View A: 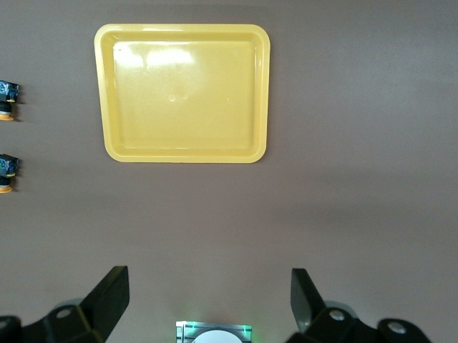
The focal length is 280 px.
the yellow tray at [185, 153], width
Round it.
Approx. 0.33m
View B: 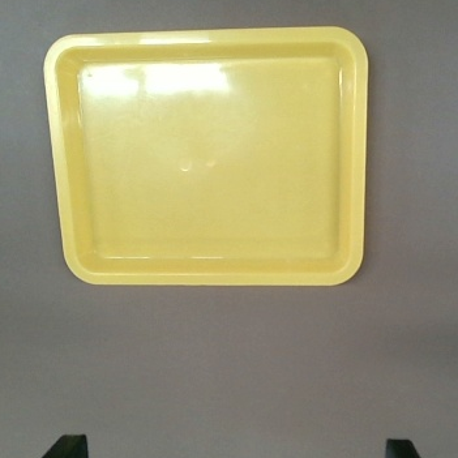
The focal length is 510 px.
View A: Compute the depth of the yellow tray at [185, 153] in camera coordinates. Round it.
Approx. 0.59m
